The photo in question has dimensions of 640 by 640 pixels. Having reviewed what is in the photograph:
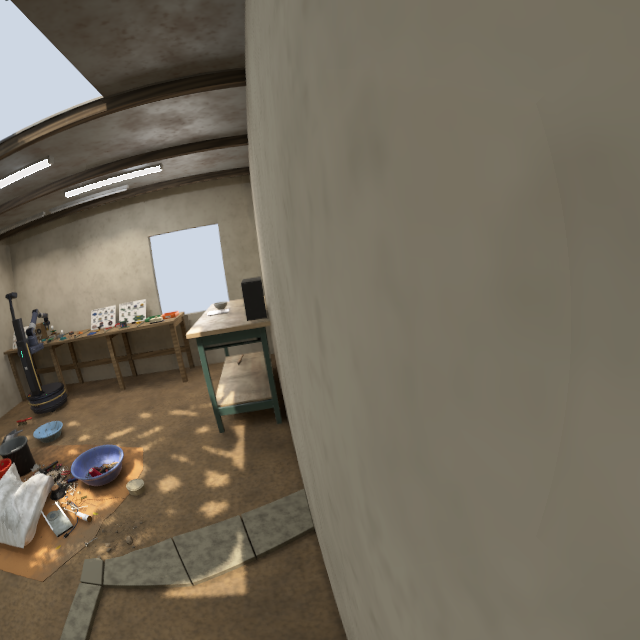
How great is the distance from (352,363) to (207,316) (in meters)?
2.901

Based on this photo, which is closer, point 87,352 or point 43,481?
point 43,481

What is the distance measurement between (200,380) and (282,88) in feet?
12.753

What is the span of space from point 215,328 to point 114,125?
1.704m

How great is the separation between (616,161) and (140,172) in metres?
3.529

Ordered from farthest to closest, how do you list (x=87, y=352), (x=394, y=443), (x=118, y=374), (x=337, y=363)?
(x=87, y=352) → (x=118, y=374) → (x=337, y=363) → (x=394, y=443)

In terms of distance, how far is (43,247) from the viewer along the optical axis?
11.278 feet

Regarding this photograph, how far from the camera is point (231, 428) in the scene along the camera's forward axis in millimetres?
2570

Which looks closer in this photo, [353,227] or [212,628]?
[353,227]

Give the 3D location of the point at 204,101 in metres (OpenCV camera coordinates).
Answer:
(-0.764, -1.445, 1.678)

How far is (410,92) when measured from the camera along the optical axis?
6.5 cm

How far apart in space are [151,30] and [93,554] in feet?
8.719

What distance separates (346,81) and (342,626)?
5.003ft

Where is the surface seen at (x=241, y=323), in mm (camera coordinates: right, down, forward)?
(-595, 27, 2375)

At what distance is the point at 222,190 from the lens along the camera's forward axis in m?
3.884

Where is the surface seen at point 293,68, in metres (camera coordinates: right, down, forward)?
(-0.020, -0.193, 0.192)

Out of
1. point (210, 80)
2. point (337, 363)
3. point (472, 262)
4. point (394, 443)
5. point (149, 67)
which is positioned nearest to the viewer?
point (472, 262)

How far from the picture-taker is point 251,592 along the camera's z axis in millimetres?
1053

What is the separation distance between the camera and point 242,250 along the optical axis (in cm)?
410.4

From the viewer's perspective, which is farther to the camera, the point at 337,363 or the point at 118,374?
the point at 118,374

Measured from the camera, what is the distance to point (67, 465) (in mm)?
1935

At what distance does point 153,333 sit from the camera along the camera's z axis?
4.069 m

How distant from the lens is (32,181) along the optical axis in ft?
6.187
